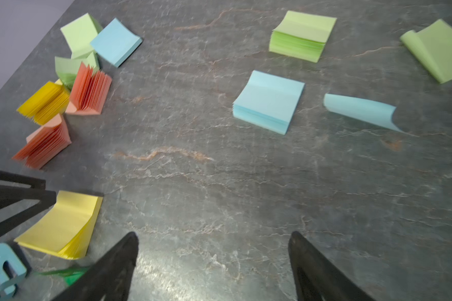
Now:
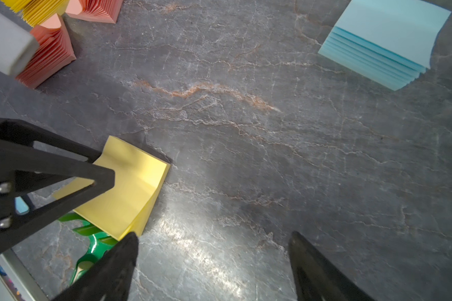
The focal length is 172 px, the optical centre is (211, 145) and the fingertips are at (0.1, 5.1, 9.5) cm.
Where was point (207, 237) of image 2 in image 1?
[168, 268]
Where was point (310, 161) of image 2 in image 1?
[237, 193]
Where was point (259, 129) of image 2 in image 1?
[201, 175]
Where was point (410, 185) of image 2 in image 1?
[304, 199]
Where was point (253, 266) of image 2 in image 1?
[204, 286]
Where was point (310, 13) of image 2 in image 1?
[227, 92]
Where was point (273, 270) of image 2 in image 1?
[219, 287]
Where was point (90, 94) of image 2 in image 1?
[80, 167]
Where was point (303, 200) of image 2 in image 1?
[235, 224]
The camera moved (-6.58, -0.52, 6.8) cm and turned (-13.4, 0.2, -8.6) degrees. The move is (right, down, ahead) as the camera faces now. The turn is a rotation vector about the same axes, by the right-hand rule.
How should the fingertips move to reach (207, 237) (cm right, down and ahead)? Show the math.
In image 1: (168, 268)
Lens distortion: small
Corrected for the turn = (168, 268) rotated by (13.4, -0.2, 8.6) degrees = (159, 209)
Shift in x = 159 - 207 = -48 px
Pixels from centre = 159 - 211 = -52 px
Depth = (focal length · move right - pixels from centre · move ahead) / shift = (172 · (-6.58) - (-52) · 6.8) / (-48) = (-1131.76 - (-353.6)) / (-48) = -778.16 / (-48) = 16.2 cm
Right of the camera ≈ -0.3 cm
Down from the camera ≈ 8.1 cm
From the fingertips = (right, down, depth) - fingertips = (-0.3, 8.1, 16.2) - (0.1, 5.1, 9.5) = (-0.4, 3.0, 6.7) cm
Between the fingers? no
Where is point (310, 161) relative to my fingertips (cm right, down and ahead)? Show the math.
In image 1: (237, 193)
Lens distortion: small
Corrected for the turn = (237, 193) rotated by (13.4, -0.2, 8.6) degrees = (231, 155)
Shift in x = 231 - 310 = -79 px
Pixels from centre = 231 - 211 = 20 px
Depth = (focal length · move right - pixels from centre · move ahead) / shift = (172 · (-6.58) - 20 · 6.8) / (-79) = (-1131.76 - 136) / (-79) = -1267.76 / (-79) = 16.0 cm
Right of the camera = (x - centre x) · depth / focal length = (310 - 211) · 16.0 / 172 = 9.2 cm
Down from the camera = (y - centre y) · depth / focal length = (161 - 145) · 16.0 / 172 = 1.5 cm
From the fingertips = (right, down, depth) - fingertips = (9.2, 1.5, 16.0) - (0.1, 5.1, 9.5) = (9.1, -3.6, 6.5) cm
Between the fingers? no
